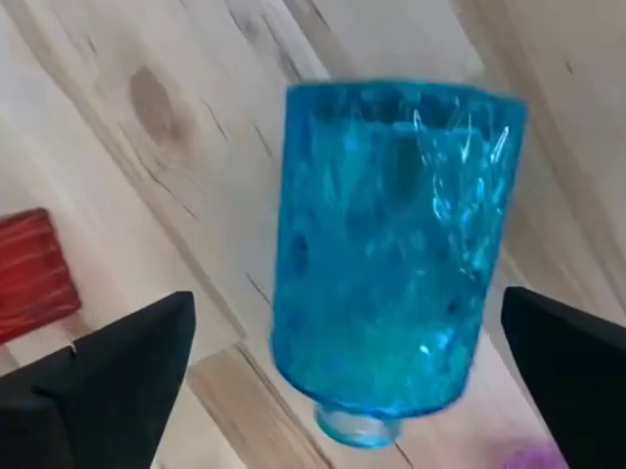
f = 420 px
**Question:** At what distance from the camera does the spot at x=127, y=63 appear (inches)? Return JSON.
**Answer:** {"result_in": 6.5}

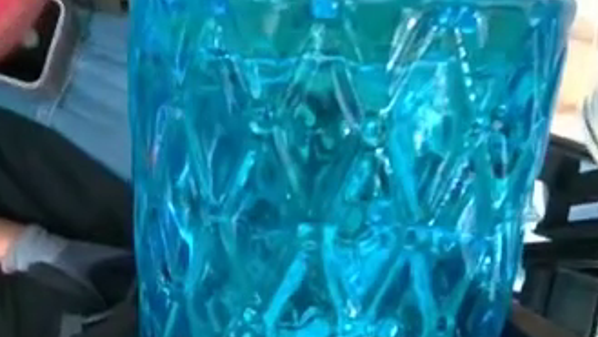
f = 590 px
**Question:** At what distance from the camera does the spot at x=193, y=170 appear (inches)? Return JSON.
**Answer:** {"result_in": 3.0}

